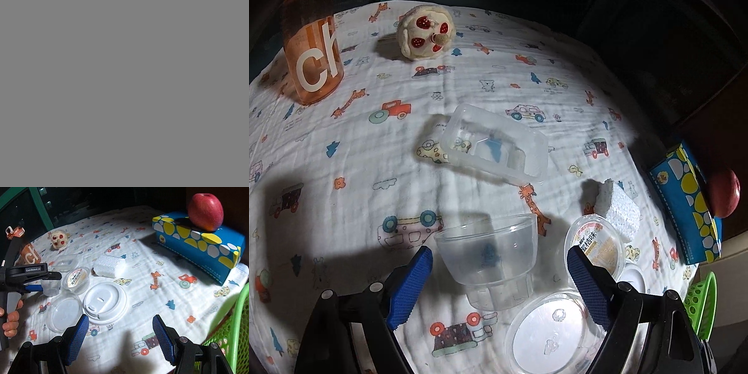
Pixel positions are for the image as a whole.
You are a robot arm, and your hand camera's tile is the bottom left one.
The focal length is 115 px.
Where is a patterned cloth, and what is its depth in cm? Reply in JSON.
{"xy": [157, 297], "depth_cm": 20.2}
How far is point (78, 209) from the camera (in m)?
0.543
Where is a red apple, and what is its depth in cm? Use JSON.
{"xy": [205, 212], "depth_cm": 13.0}
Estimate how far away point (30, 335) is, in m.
0.201
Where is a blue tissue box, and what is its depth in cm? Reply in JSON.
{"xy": [200, 244], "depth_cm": 17.2}
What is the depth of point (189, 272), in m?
0.217
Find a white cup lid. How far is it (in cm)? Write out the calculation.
Location: (105, 303)
Edge pixels: (84, 309), (126, 297)
Apparent span = √((126 - 84)² + (309 - 297)²) = 44 px
Actual span ≈ 8.3 cm
Depth = focal length × actual span / apparent span = 115 × 8.3 / 44 = 21.7 cm
